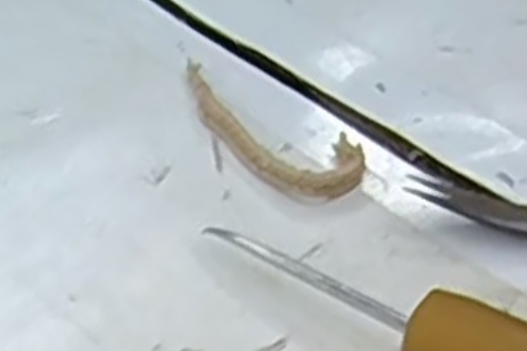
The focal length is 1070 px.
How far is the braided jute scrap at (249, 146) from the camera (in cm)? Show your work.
Edges: (187, 85), (365, 170)
Real size ≈ 7.4 cm
Size in pixels = sqrt((365 - 187)^2 + (170 - 85)^2) = 197 px
Depth = focal length * real size / size in pixels = 1070 * 7.4 / 197 = 40.2 cm
